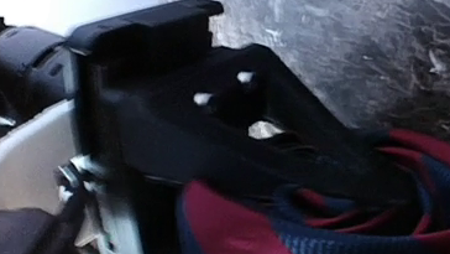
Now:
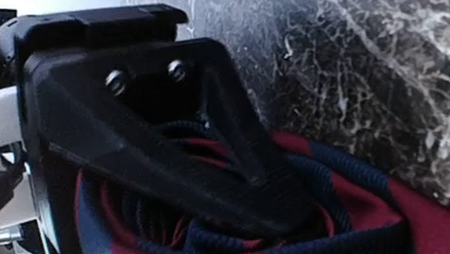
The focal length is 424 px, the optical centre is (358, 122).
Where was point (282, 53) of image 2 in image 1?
[425, 67]
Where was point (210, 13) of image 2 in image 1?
[306, 16]
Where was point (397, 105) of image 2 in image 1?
out of view
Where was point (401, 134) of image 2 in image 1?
out of view
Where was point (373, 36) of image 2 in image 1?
out of view
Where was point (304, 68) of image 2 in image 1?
out of view
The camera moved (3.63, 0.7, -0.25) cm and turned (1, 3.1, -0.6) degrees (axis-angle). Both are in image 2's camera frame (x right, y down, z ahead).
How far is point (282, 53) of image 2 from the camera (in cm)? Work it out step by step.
Same point in image 1: (425, 67)
Lens distortion: small
Without the rotation = (425, 67) rotated by (-1, -3.1, 0.6) degrees = (402, 75)
Parallax in x = 402 - 282 = 120 px
Pixels from centre = 402 - 358 = 44 px
Depth = (focal length * move right - pixels from centre * move ahead) / parallax = (424 * 3.63 - 44 * (-0.25)) / 120 = (1539.12 - (-11)) / 120 = 1550.12 / 120 = 12.9 cm
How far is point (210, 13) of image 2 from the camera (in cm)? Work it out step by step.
Same point in image 1: (306, 16)
Lens distortion: too large to triangulate
Estimated depth: about 18.4 cm
